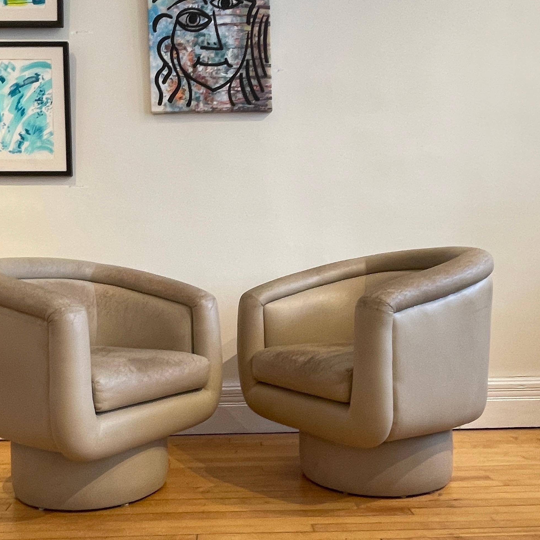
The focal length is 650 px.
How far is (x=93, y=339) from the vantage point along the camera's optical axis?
2.54 meters

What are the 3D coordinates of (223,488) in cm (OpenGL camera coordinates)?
(-17, -78, -225)

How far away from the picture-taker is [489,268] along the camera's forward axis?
2.26 metres

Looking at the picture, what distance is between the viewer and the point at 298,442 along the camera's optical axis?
2.88 metres

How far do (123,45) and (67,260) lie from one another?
1.09 metres

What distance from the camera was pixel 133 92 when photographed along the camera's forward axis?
3017 millimetres

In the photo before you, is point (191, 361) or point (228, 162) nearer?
point (191, 361)

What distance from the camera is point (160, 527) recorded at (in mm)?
1893

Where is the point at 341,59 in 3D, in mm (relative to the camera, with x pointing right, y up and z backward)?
(329, 982, -3126)

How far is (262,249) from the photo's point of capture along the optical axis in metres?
3.08

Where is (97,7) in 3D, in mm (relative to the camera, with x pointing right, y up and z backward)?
(-799, 1205, -2998)

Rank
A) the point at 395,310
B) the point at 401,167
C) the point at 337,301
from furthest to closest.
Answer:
1. the point at 401,167
2. the point at 337,301
3. the point at 395,310

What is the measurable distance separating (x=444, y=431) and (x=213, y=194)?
1.51m

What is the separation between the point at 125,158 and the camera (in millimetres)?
3009

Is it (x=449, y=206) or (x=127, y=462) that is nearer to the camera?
(x=127, y=462)

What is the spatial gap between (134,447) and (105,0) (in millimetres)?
2077

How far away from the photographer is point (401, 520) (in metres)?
1.98

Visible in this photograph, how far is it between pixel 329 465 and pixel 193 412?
502mm

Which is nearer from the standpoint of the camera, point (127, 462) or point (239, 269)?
point (127, 462)

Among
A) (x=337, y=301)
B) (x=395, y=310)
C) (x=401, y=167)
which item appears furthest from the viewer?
(x=401, y=167)

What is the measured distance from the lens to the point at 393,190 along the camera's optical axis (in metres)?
3.16

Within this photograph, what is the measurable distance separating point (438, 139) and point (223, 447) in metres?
1.76

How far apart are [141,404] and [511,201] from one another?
2103mm
